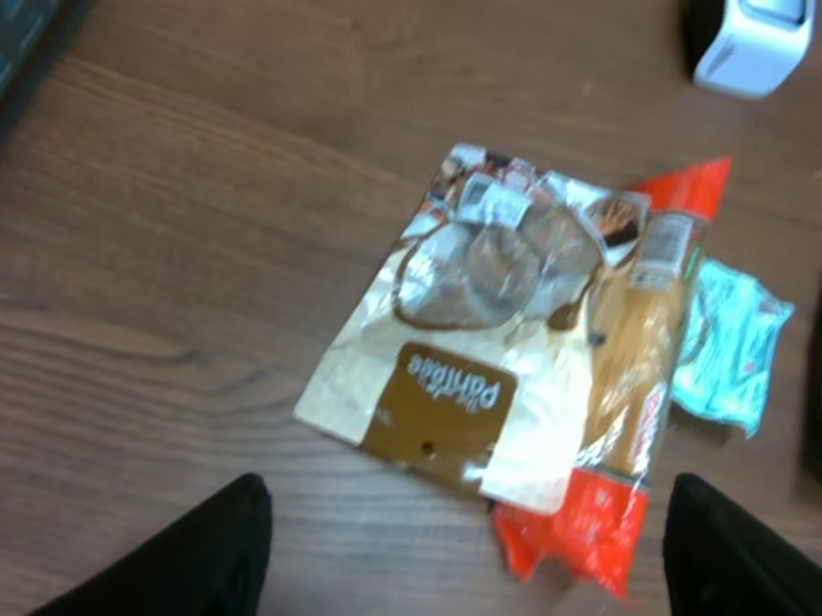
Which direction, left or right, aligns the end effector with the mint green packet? right
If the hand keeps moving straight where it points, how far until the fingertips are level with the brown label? 18.3 centimetres
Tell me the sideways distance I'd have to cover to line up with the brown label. left: 0.6 centimetres
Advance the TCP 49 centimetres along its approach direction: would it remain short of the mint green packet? no
